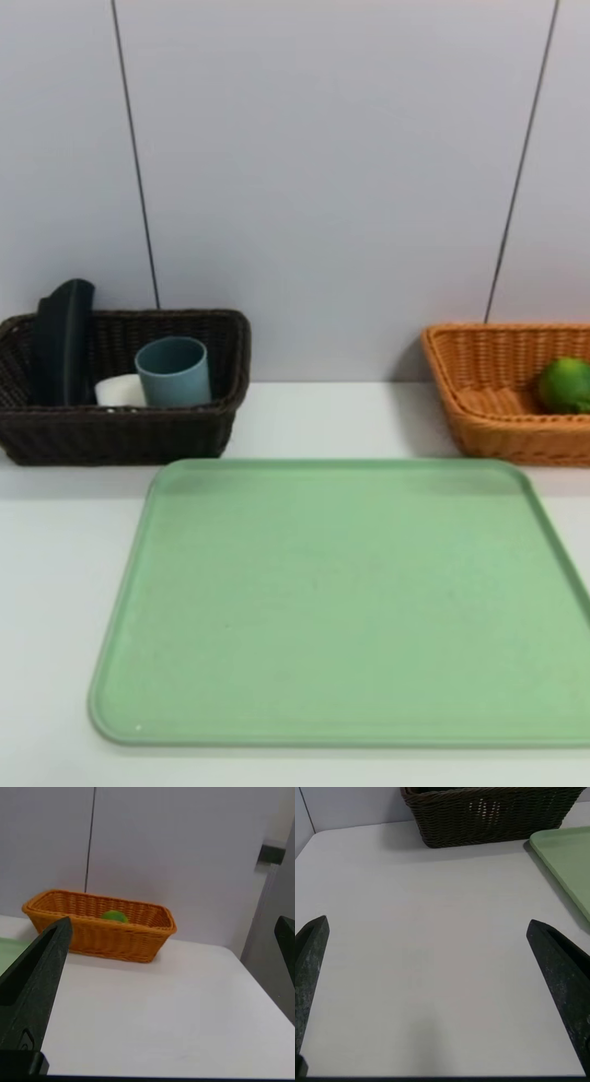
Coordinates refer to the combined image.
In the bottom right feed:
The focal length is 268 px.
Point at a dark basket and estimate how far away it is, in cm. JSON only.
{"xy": [490, 817], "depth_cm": 42.5}
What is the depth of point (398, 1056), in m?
0.207
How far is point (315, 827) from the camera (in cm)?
62.2
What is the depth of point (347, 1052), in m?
0.214
